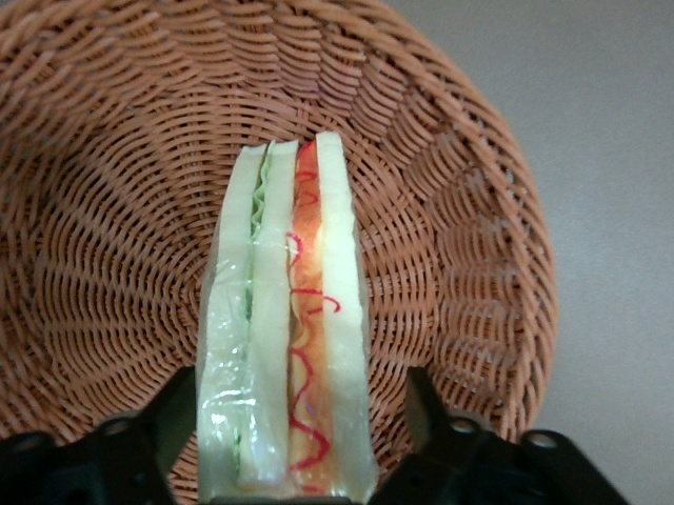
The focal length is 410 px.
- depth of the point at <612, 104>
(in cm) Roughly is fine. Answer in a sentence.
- The point at <612, 104> lies at roughly 21cm from the camera.
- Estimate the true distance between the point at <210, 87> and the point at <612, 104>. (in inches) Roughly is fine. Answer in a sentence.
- Taking depth into account, the point at <210, 87> and the point at <612, 104> are 8in apart.
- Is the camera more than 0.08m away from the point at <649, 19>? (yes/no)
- Yes.
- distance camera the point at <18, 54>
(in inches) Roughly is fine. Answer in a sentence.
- Along the camera's viewing axis, the point at <18, 54> is 6in out.
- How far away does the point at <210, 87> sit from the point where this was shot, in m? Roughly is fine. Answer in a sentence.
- The point at <210, 87> lies at roughly 0.19m from the camera.
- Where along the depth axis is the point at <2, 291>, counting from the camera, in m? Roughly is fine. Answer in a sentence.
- The estimated depth of the point at <2, 291> from the camera is 0.21m.
